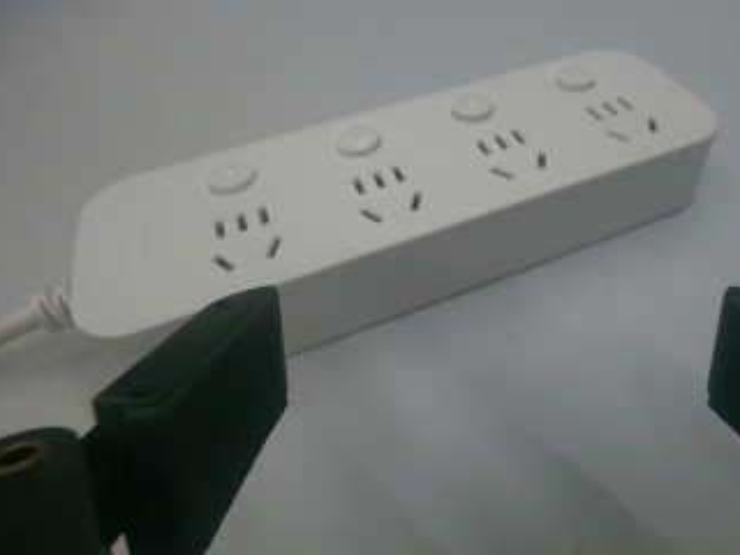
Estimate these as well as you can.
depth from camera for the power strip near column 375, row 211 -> It's 14.5 centimeters away.
